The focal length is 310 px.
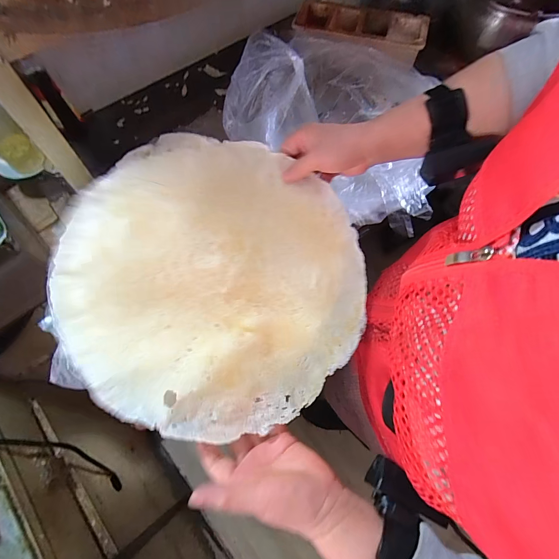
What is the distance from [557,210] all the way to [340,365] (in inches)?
9.76

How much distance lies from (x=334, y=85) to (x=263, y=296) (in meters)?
0.56

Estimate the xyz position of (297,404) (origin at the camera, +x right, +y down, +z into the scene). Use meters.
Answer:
(0.019, 0.135, 0.338)

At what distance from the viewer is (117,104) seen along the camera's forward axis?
71.7 cm

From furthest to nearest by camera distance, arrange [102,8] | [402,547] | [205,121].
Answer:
[205,121], [102,8], [402,547]

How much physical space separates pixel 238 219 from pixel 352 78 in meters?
0.52

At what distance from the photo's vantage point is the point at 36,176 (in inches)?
24.92

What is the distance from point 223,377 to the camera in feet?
1.09

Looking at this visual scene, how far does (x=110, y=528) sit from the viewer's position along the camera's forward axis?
610 millimetres

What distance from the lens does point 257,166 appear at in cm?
40.7

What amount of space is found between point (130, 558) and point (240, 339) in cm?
58.0

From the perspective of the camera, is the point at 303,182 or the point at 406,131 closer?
the point at 406,131

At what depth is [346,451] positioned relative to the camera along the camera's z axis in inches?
41.59

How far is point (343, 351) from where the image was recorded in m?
0.36

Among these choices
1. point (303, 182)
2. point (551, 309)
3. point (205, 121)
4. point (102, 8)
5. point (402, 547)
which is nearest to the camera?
point (551, 309)

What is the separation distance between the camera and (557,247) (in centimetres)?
16.1

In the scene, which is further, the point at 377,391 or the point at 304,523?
the point at 377,391

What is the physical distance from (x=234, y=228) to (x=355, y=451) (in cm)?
96.7

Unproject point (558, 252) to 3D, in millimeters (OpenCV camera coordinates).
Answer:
(142, -14, 160)

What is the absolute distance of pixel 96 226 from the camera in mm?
365

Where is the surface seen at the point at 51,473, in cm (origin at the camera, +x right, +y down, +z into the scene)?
(-40.9, 34.8, 56.4)

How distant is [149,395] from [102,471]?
558mm
